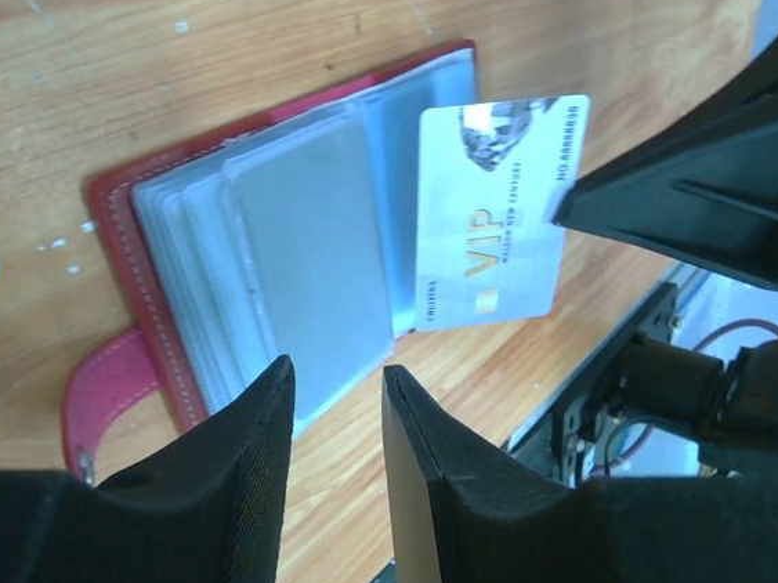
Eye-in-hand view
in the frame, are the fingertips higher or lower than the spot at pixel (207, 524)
Higher
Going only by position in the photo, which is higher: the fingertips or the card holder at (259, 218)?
The card holder at (259, 218)
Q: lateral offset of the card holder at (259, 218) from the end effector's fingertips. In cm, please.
2.3 cm to the left
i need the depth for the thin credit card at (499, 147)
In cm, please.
19.0 cm
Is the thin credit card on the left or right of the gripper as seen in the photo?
Right
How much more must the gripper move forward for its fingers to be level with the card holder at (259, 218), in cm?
4.1 cm
